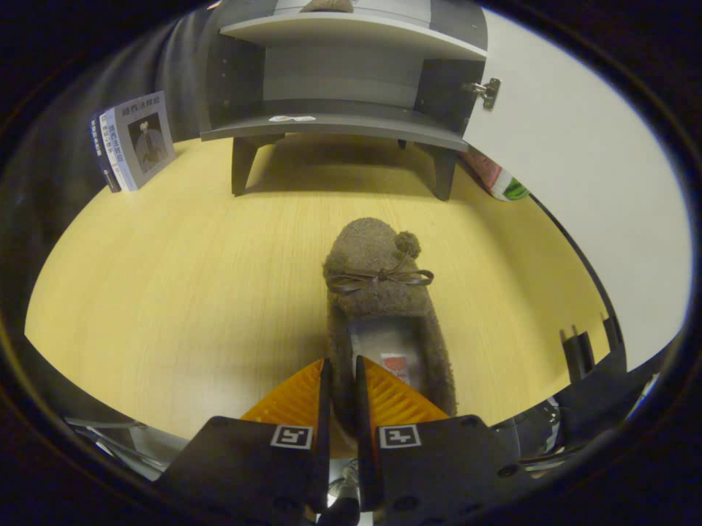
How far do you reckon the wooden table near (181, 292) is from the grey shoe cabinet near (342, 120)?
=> 11.5 inches
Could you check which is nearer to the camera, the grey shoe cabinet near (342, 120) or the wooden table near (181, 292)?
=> The wooden table
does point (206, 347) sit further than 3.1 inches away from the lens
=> Yes
